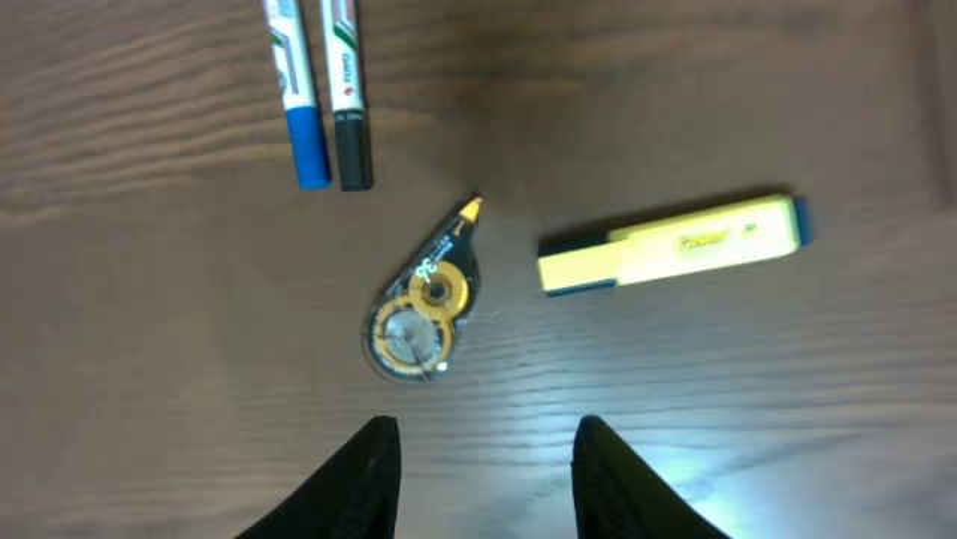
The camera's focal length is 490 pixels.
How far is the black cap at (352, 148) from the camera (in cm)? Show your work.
Real size ≈ 3.8 cm
Opposite edges: (349, 110), (357, 190)
Size in pixels = √((357 − 349)² + (190 − 110)²) = 80 px
Distance = focal length × real size / size in pixels = 490 × 3.8 / 80 = 23.3 cm
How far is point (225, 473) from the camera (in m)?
0.277
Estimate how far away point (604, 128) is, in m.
0.226
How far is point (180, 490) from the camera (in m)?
0.284
